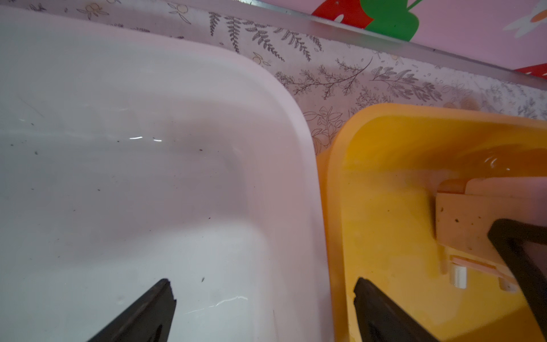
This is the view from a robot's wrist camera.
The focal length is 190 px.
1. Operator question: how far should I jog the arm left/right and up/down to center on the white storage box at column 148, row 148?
8.6 centimeters to the left and 4.2 centimeters up
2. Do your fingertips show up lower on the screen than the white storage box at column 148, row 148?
yes
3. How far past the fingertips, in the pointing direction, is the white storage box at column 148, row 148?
7.0 centimeters
